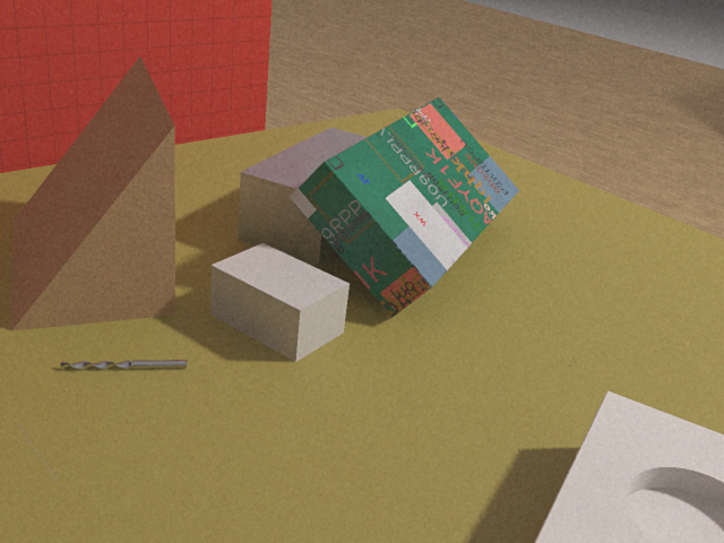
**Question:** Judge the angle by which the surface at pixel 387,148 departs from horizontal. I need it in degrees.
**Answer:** 37°

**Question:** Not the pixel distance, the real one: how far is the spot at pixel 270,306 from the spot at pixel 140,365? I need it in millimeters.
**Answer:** 69 millimetres

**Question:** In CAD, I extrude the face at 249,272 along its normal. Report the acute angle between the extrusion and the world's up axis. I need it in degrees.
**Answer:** 0°

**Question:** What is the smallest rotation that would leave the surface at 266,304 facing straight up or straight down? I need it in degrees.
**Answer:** 90°

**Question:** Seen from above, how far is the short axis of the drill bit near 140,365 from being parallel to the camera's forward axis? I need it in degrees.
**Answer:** 10°

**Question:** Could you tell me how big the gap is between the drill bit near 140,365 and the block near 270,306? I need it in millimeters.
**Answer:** 40 millimetres

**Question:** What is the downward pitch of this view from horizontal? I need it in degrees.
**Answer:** 28°

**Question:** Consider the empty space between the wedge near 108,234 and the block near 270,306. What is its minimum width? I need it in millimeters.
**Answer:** 18 millimetres

